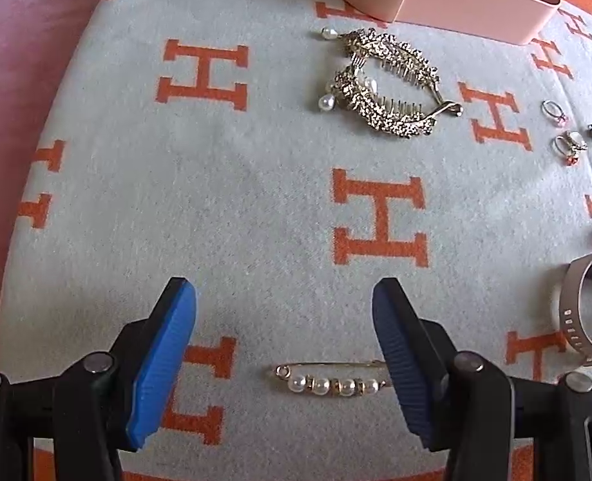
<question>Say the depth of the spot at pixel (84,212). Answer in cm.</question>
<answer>15.8 cm</answer>
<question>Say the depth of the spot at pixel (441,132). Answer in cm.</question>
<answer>20.3 cm</answer>
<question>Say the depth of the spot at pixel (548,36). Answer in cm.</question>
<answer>26.3 cm</answer>
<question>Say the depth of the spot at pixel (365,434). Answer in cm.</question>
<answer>15.2 cm</answer>
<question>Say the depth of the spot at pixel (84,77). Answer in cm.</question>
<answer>17.7 cm</answer>
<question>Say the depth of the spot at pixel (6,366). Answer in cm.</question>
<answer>13.2 cm</answer>
